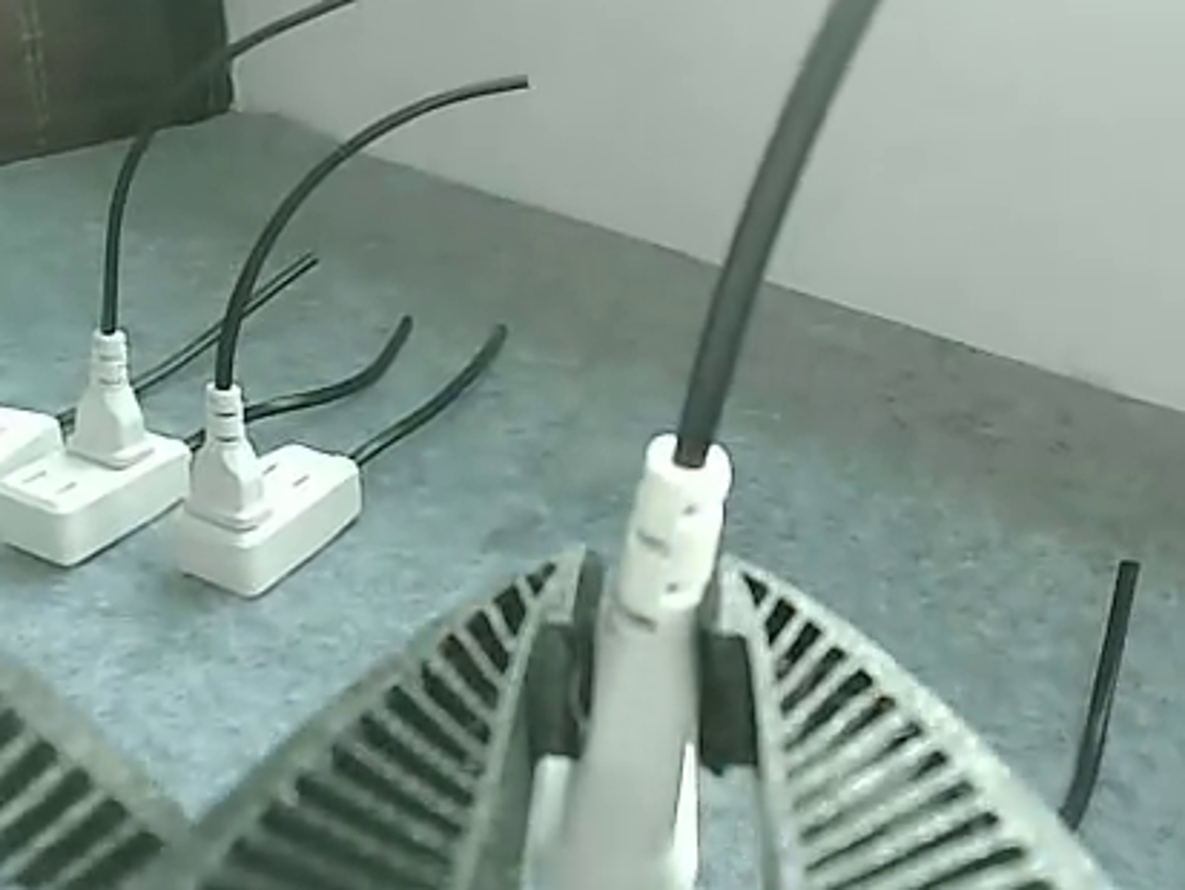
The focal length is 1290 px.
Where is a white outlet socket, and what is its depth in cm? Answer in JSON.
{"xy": [67, 506], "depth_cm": 36.1}
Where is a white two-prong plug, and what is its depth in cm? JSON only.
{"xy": [259, 515], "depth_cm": 35.5}
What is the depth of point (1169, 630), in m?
0.37
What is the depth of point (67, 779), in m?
0.10
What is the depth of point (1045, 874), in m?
0.09
